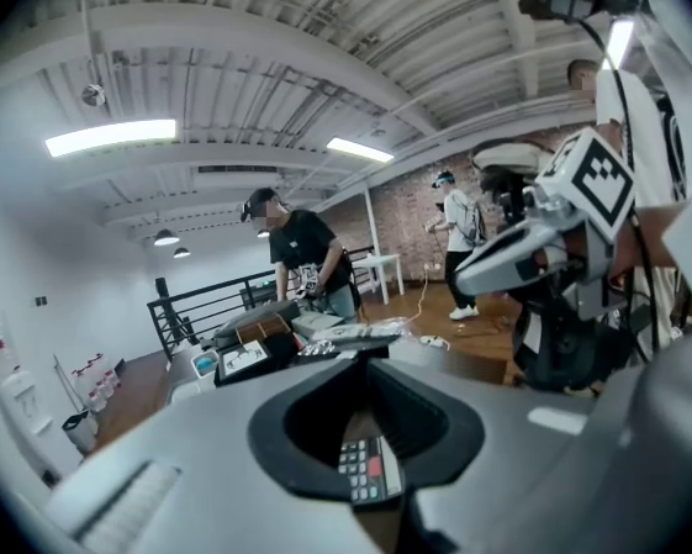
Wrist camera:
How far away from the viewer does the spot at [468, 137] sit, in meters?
2.28 metres
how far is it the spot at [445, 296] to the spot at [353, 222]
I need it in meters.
2.85 metres
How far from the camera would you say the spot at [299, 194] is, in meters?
4.53 metres
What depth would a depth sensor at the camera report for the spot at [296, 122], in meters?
2.08 metres
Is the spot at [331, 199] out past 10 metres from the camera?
no
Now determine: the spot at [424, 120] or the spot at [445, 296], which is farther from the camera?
the spot at [445, 296]
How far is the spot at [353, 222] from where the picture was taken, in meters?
4.54 metres
